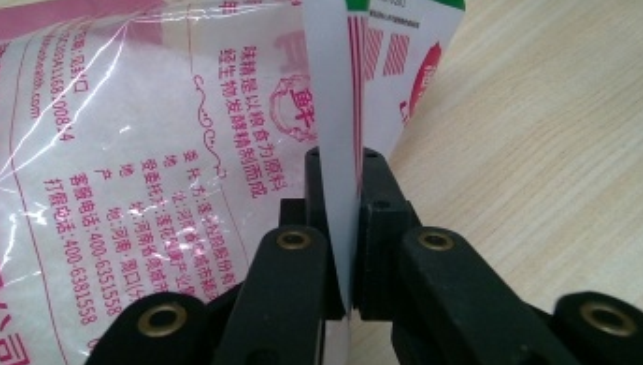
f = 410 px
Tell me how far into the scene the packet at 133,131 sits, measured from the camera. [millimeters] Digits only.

91

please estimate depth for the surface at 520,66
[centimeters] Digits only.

15.3

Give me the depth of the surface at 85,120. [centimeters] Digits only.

8.9

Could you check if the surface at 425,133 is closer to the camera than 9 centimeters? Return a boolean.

False

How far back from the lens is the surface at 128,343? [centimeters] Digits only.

5.4

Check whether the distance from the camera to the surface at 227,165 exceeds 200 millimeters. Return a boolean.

False

